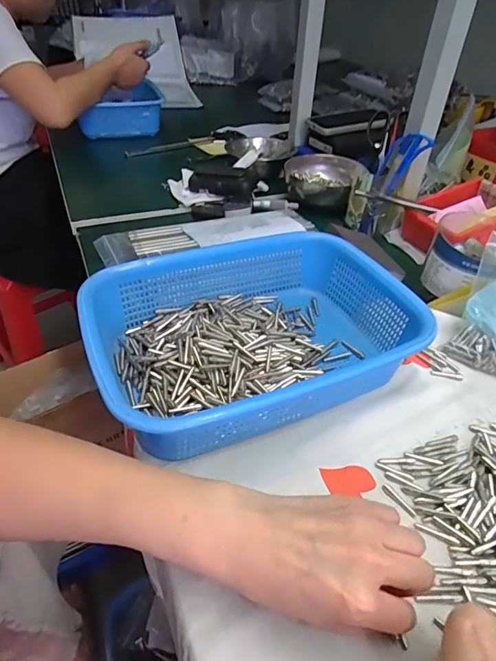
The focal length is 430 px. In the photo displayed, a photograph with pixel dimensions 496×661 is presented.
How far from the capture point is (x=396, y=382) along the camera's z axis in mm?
414

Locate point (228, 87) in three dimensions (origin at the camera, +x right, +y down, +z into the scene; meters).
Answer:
(-0.064, -0.814, 1.431)

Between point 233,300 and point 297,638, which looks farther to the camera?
point 233,300

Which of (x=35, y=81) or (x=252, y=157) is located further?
(x=35, y=81)

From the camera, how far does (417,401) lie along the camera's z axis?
0.396 m

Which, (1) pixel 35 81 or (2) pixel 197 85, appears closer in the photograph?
(1) pixel 35 81

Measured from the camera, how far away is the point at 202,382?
38.0 cm

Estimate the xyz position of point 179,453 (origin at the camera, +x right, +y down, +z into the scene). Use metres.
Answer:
(-0.051, 0.092, 0.321)

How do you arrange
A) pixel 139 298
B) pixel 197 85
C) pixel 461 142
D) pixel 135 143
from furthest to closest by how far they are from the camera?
pixel 197 85 > pixel 135 143 > pixel 461 142 > pixel 139 298

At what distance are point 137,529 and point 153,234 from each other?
16.65 inches

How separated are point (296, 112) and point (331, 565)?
0.760 m

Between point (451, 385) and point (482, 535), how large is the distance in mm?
150

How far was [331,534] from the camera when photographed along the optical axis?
0.753 ft

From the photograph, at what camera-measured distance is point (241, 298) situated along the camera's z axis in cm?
48.3

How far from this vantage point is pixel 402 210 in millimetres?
610

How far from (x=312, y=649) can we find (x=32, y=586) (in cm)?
59.7

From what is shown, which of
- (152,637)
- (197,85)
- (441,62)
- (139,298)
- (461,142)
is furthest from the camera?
(197,85)

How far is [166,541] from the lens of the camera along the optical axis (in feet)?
0.769

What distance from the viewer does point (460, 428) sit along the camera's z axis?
37.4 cm

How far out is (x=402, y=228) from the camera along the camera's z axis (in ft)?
2.012

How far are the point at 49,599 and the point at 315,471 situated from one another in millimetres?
616

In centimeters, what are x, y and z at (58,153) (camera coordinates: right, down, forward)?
(-37.7, -35.4, 85.4)

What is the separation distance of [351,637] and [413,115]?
557mm
